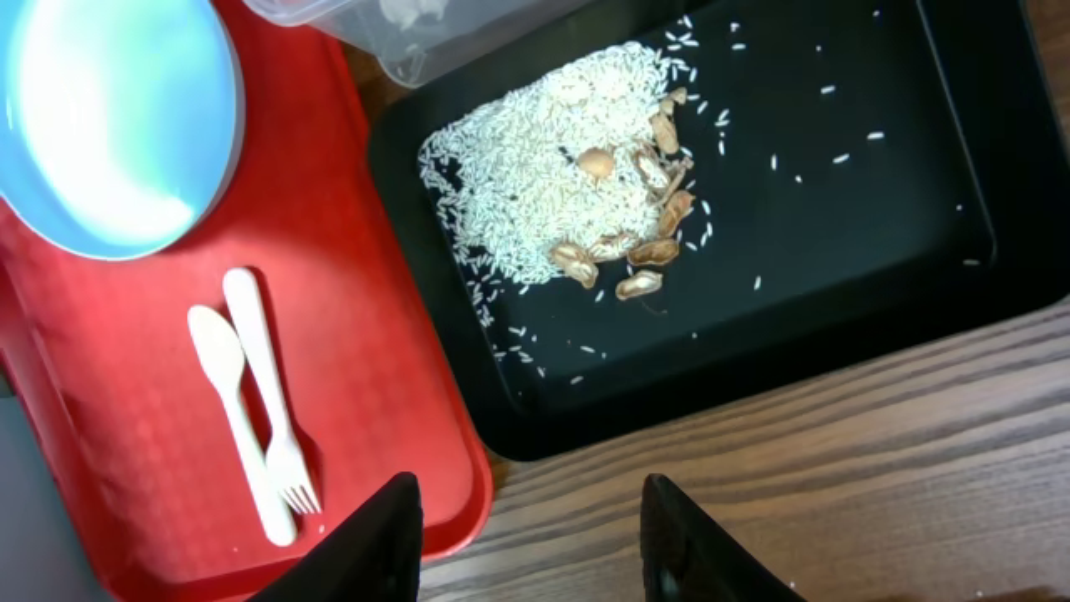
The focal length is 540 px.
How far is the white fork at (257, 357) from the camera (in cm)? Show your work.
Physical size: about 15.8 cm
Edges: (232, 269), (301, 512)
Size in the image = sqrt((301 - 232)^2 + (512 - 269)^2) = 253 px
Distance = focal length * physical size / size in the image = 540 * 15.8 / 253 = 33.7 cm
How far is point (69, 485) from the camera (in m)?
0.37
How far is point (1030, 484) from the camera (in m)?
0.26
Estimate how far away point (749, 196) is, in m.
0.26
